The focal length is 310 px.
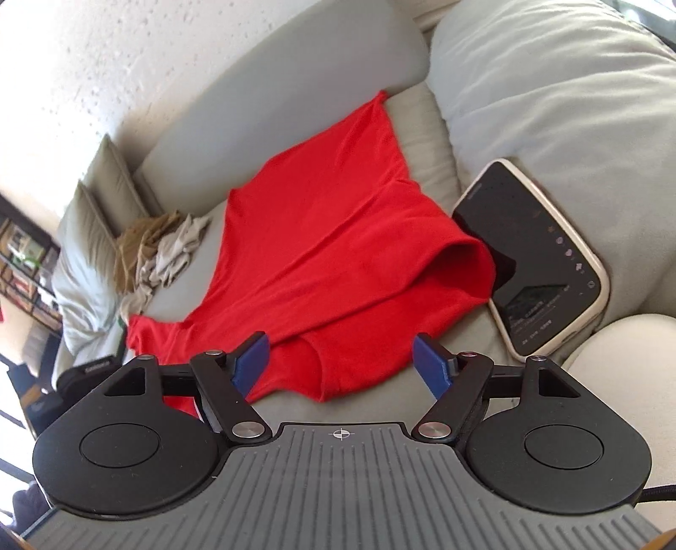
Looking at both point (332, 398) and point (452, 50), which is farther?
point (452, 50)

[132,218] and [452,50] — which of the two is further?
[132,218]

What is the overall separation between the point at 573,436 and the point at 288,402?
0.785ft

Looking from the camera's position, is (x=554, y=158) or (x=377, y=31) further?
(x=377, y=31)

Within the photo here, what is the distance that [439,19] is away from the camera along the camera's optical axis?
0.53 meters

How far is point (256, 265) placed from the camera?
0.46m

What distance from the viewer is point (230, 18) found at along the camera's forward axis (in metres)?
0.56

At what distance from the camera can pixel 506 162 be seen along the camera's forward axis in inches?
9.23

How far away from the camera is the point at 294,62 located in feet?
1.80

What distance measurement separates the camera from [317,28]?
0.50m

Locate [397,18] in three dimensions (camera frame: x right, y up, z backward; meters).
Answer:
(0.099, 0.472, -0.452)

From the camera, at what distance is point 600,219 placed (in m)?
0.15

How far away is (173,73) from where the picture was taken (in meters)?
0.67

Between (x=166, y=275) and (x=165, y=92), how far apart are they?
0.55 meters

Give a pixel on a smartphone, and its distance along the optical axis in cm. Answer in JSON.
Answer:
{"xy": [537, 258], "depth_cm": 18.8}

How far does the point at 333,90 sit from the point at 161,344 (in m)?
0.58

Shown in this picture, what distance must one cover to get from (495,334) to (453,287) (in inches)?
1.85

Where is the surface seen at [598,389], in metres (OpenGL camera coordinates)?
(0.129, -0.062, -0.113)

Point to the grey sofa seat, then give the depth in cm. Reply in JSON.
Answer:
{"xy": [372, 394], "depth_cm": 21.5}

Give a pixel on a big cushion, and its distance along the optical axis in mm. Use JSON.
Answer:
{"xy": [562, 97], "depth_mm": 188}
